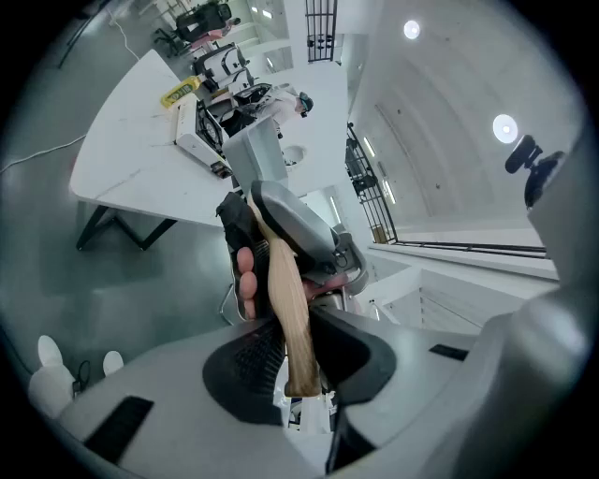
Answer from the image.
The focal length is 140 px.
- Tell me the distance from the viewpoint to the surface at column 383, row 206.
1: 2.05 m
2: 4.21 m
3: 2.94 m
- 2: 4.21 m
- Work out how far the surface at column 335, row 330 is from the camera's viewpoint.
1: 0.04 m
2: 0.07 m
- 2: 0.07 m
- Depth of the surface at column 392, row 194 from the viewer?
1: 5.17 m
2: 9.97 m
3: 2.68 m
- 1: 5.17 m
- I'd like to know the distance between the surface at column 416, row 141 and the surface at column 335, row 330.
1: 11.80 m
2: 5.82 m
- 2: 5.82 m
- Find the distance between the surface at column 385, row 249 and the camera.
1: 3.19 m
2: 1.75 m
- 1: 3.19 m
